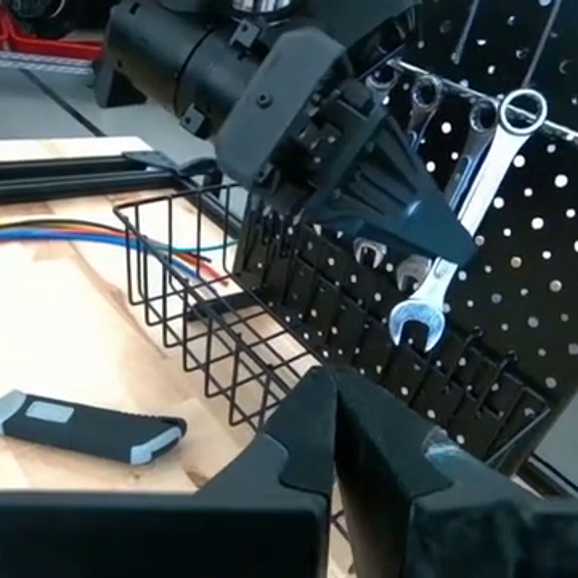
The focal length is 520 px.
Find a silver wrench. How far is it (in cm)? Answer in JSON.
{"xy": [427, 87], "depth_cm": 31.7}
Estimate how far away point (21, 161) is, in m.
0.64
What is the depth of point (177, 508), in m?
0.03
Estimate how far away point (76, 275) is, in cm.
50.2
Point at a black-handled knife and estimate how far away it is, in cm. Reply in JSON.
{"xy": [127, 439], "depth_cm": 33.6}
